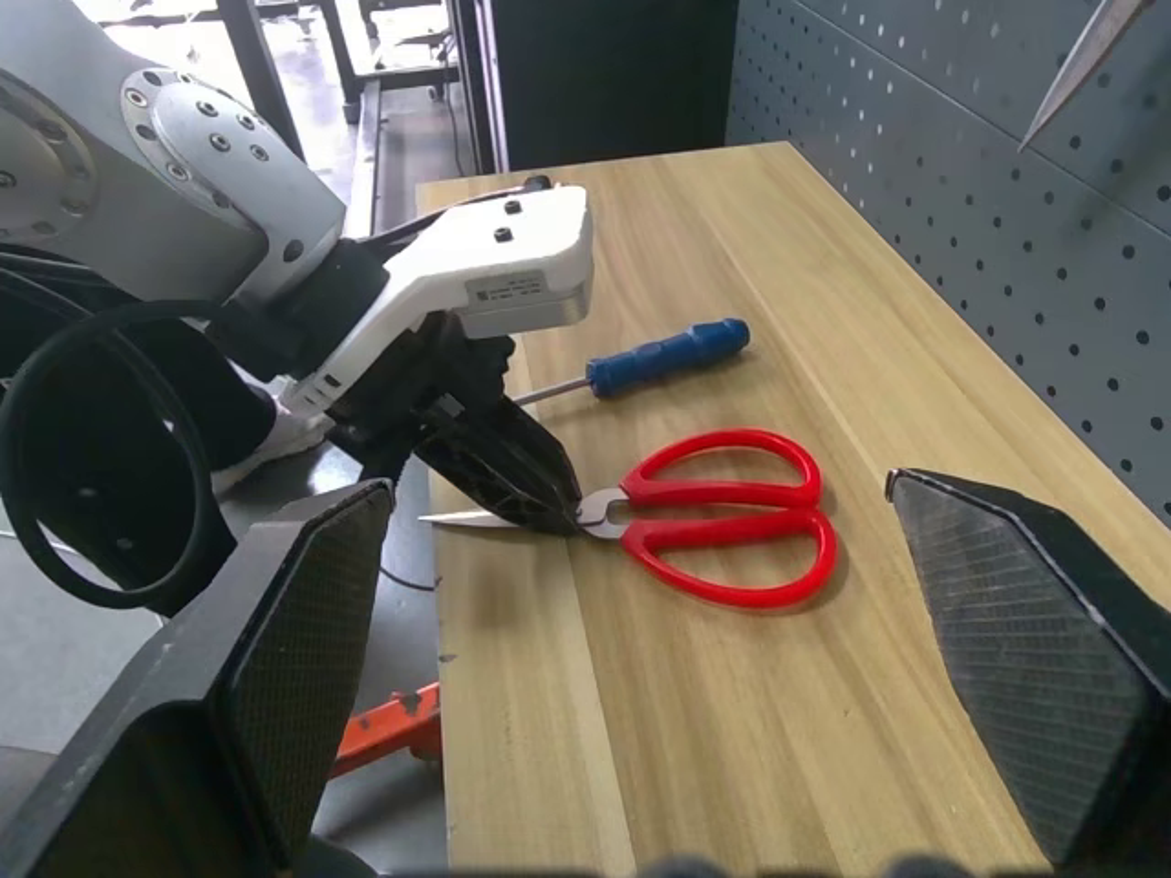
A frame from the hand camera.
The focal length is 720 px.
1. If a horizontal line sweeps up the photo from its bottom edge, which would it touch first, the red scissors near (794,513) or the blue-handled screwdriver near (709,342)?
the red scissors
2. If the camera pans right, will the red scissors near (794,513) drift toward the middle of the frame?
yes
3. Tearing strips off a print of this image starting at its top, which of the red scissors near (794,513) or the blue-handled screwdriver near (709,342) is torn away first?
the blue-handled screwdriver
